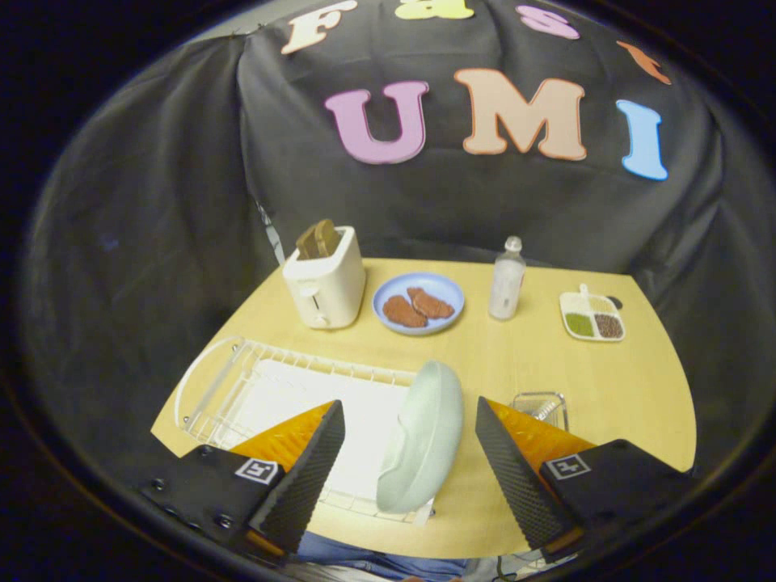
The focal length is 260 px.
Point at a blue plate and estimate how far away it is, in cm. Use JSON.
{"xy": [440, 288], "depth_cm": 63.3}
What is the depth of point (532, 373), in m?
0.427
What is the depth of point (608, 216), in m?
0.609
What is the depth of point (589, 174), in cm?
55.0
